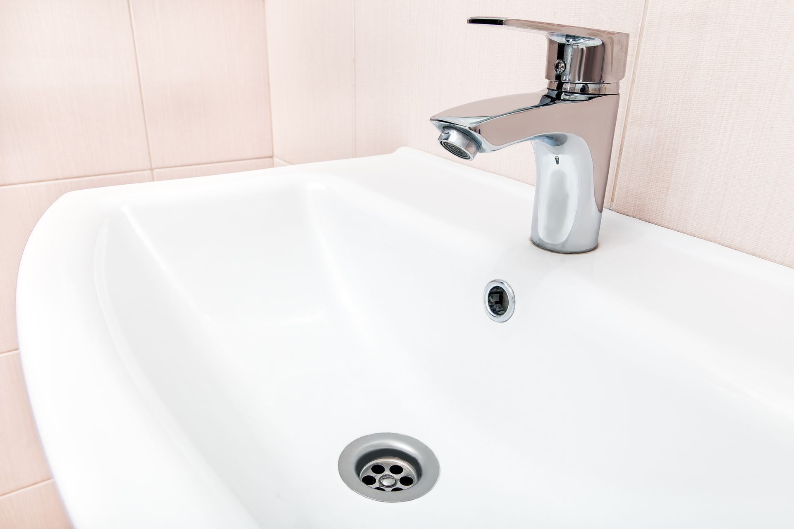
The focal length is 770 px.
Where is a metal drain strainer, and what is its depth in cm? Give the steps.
Position in the image: (389, 467)
Opposite edges: (339, 463), (438, 471)
Span in pixels = √((438 − 339)² + (471 − 463)²) = 99 px
Actual span ≈ 6.5 cm
Depth = focal length × actual span ÷ span in pixels = 770 × 6.5 ÷ 99 = 50.6 cm
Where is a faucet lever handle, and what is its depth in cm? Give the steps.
Position in the image: (573, 50)
Opposite edges: (470, 18), (624, 66)
Span in pixels = √((624 − 470)² + (66 − 18)²) = 161 px
Actual span ≈ 9.4 cm
Depth = focal length × actual span ÷ span in pixels = 770 × 9.4 ÷ 161 = 45.0 cm
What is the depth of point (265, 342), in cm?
58.4
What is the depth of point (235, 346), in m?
0.57
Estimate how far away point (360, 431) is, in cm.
52.4
